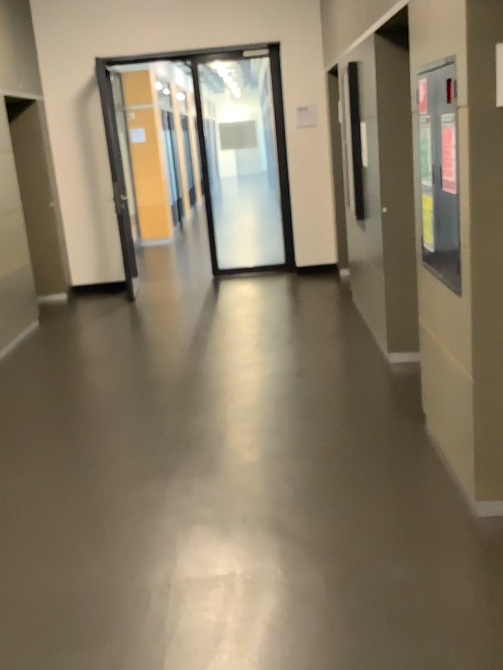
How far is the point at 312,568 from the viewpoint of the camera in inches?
114

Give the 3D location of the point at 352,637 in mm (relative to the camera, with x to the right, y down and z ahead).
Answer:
(317, 951, 2488)

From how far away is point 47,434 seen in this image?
14.6ft

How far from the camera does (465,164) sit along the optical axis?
2812 millimetres

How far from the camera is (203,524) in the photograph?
3.28 m

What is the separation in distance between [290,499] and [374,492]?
37cm

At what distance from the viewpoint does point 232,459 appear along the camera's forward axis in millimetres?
3896

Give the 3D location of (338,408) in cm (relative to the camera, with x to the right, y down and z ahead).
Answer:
(49, 42, 446)

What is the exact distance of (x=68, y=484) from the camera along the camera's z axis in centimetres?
377

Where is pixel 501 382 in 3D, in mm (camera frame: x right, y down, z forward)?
(952, 183, 2998)

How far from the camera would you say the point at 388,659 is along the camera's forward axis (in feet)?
7.79

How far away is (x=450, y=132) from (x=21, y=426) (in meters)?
2.92

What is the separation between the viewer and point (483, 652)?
93.1 inches

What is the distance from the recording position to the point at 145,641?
256 cm

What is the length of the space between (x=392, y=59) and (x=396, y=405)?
2.04 m

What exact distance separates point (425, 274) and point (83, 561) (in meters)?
1.96
